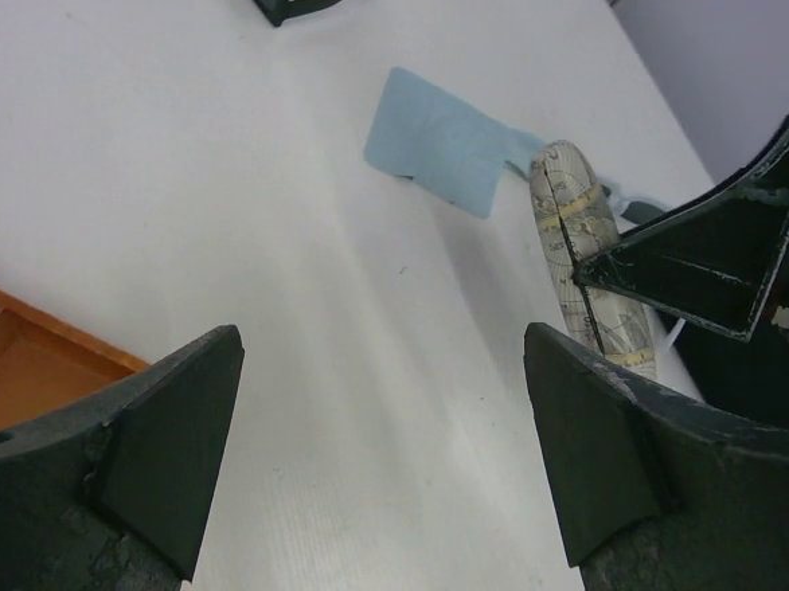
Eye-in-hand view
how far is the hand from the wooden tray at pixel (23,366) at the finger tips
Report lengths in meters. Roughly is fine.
0.24 meters
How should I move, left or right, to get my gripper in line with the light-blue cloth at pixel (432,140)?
right
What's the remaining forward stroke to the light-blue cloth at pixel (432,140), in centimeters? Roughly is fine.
33 centimeters
